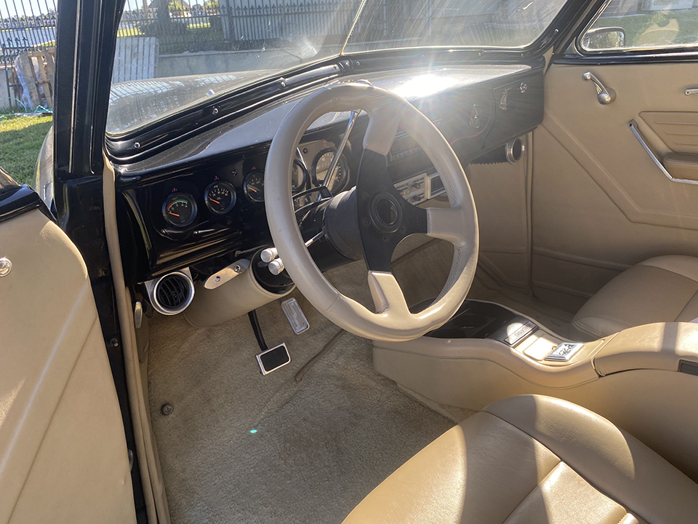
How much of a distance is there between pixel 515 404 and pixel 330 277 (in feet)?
4.05

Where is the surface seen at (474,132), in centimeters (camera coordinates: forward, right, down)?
(212, 45, -46)

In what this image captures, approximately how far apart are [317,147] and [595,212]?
1.29 m

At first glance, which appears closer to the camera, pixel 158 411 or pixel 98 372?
pixel 98 372

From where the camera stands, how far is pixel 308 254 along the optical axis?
1.07m

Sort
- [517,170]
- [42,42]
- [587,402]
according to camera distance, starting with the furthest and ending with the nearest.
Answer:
[517,170], [587,402], [42,42]

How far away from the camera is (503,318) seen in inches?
75.1

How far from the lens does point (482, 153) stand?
7.23 ft

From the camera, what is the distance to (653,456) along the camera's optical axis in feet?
3.80

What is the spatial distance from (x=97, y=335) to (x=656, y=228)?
1950 mm

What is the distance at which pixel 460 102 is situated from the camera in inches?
78.3

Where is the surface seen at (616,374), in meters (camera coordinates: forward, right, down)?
(1.34, 0.60, 0.25)

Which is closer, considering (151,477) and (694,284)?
(151,477)

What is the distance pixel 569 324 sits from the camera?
2162mm

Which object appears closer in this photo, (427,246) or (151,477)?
(151,477)

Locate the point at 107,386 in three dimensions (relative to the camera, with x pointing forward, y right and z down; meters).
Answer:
(1.26, -0.51, 0.27)

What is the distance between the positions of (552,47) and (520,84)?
8.8 inches

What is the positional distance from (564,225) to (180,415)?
1.66m

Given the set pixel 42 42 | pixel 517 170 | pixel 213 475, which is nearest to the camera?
pixel 42 42

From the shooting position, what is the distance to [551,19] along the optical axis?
87.8 inches

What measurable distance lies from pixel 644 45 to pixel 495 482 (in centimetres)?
170

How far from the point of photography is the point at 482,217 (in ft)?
8.82

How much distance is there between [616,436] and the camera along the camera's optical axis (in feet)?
3.91
